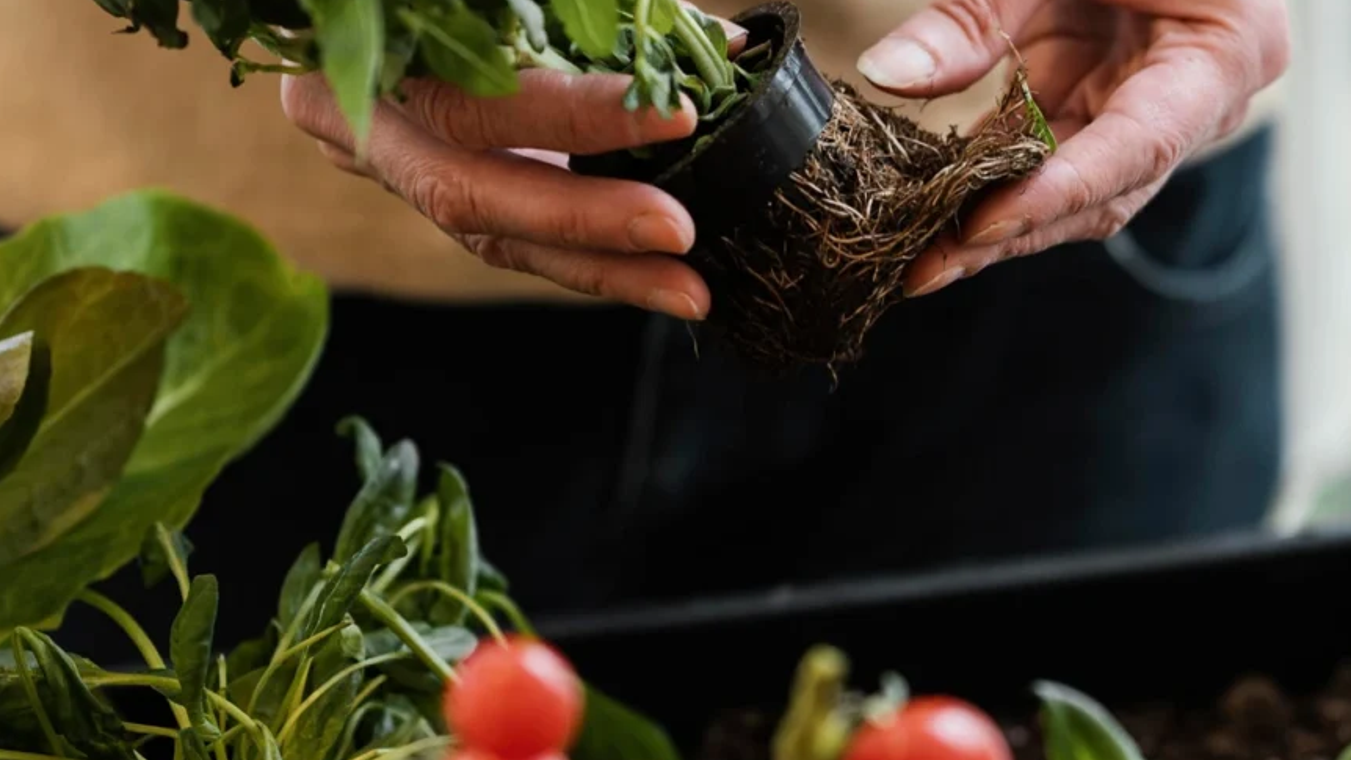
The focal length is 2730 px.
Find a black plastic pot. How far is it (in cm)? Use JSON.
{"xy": [737, 138], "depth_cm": 55.9}
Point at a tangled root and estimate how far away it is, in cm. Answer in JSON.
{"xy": [859, 224], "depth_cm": 57.8}
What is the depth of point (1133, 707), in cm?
73.9
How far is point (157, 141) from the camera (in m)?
0.761
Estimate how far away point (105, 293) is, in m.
0.585
